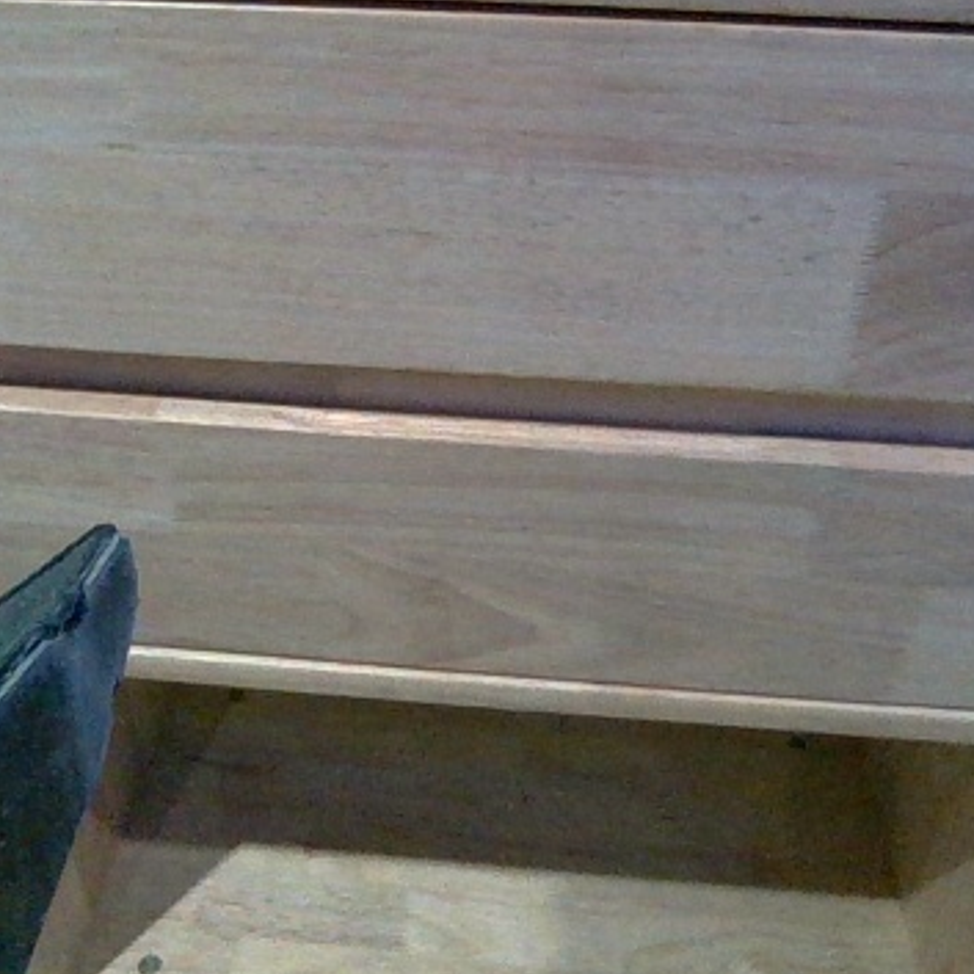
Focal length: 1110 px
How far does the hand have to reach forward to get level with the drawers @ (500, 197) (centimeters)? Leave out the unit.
26.1
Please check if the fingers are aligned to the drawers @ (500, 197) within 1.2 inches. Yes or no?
No
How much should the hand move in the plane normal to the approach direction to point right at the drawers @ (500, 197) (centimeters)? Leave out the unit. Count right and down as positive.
0.1, 7.0
